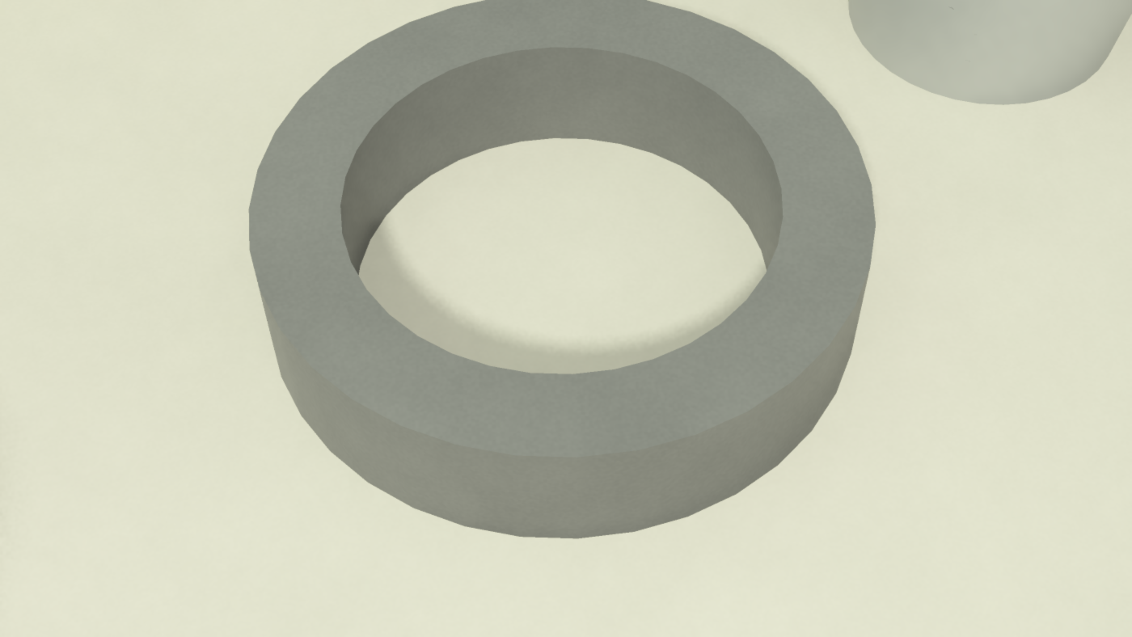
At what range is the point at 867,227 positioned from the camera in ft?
0.888

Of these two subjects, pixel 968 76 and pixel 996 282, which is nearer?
pixel 996 282

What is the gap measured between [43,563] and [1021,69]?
203 mm

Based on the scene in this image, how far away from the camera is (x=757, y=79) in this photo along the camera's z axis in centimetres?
29.3

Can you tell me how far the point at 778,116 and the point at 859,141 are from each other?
0.117 ft

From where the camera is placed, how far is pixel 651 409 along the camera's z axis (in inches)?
9.75

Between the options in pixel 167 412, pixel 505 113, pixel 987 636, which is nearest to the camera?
pixel 987 636

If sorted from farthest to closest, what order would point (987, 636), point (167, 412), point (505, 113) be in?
point (505, 113)
point (167, 412)
point (987, 636)

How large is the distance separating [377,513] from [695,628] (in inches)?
2.19

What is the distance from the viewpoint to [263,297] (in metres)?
0.262

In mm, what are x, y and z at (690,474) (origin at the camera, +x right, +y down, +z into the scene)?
(20, 25, 253)

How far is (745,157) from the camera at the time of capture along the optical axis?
0.960 ft

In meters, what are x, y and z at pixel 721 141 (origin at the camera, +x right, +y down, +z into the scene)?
(0.029, -0.033, 0.298)

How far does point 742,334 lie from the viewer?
0.842ft

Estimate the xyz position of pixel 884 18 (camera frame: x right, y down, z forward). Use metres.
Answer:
(0.064, -0.060, 0.319)

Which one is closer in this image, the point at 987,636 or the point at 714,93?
the point at 987,636

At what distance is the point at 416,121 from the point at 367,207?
0.019m

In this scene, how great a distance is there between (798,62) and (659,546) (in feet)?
0.391

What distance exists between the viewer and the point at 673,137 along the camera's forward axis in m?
0.308

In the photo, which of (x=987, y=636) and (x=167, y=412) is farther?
(x=167, y=412)

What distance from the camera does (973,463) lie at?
27.0 centimetres

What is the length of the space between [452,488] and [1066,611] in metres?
0.099

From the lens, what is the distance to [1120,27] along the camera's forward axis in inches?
12.51
